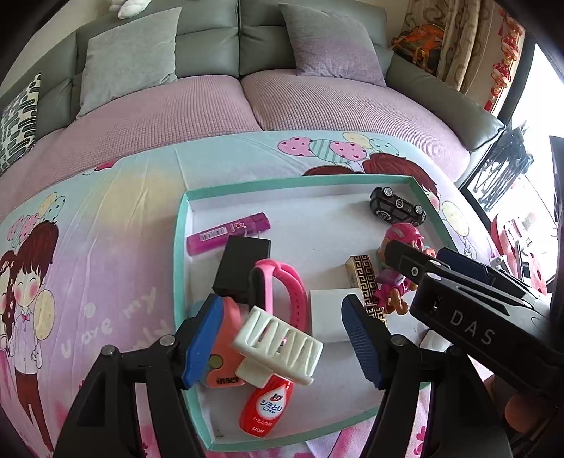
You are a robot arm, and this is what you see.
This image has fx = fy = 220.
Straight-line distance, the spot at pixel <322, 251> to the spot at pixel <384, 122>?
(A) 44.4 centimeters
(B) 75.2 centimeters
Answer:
A
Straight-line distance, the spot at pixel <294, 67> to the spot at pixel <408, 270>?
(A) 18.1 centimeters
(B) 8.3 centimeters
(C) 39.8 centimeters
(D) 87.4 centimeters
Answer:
D
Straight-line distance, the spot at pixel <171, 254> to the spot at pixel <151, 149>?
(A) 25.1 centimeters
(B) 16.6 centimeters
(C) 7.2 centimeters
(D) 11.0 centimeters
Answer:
A
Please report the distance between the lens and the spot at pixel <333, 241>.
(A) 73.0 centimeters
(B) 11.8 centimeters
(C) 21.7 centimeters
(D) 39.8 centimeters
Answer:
C
